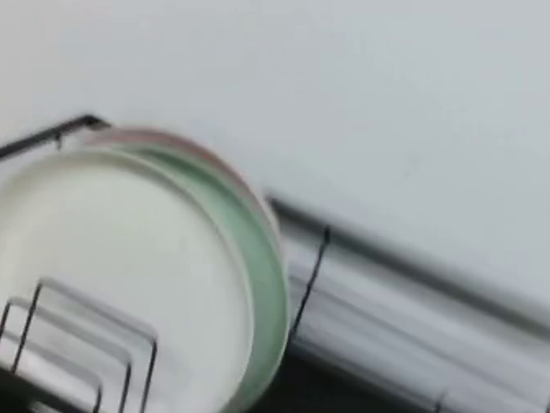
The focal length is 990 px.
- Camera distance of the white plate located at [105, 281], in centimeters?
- Depth: 62.1 cm.
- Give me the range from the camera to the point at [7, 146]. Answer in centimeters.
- That's 69.4 cm.
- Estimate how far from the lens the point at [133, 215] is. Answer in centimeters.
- The depth is 60.3 cm.
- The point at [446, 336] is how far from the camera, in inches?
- 28.5 in or so.
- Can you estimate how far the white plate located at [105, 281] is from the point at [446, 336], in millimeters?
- Close to 258 mm.
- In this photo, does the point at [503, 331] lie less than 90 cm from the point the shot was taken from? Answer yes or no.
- yes
